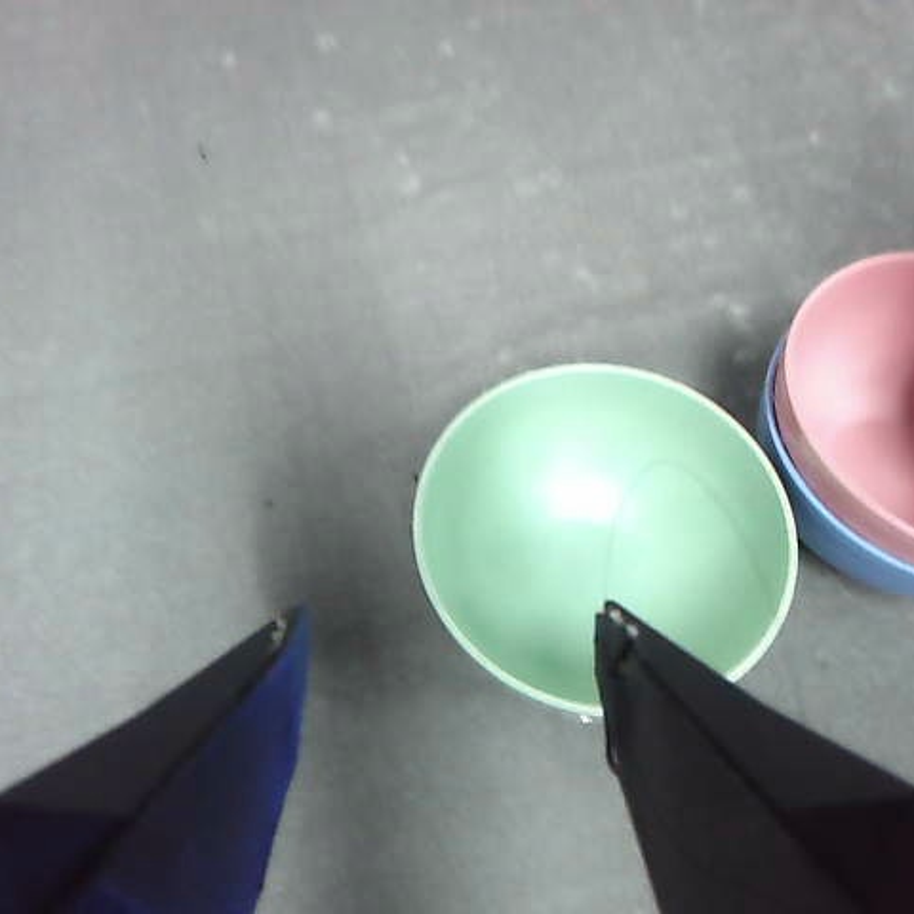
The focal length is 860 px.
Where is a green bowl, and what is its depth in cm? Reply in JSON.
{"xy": [602, 532], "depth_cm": 41.1}
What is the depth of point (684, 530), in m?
0.389
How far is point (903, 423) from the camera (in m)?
0.430
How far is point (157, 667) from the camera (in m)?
0.391
